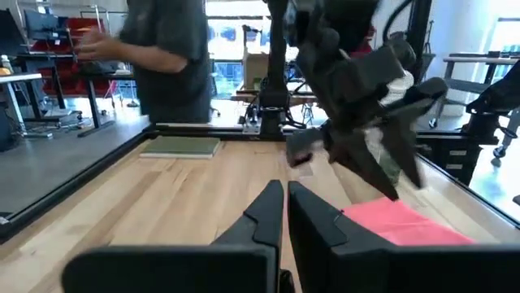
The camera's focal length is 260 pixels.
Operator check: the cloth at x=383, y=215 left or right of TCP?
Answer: right
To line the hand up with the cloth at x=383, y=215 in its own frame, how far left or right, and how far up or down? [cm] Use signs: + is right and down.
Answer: (17.7, 18.0)
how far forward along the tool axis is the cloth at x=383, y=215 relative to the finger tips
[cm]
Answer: 25.1
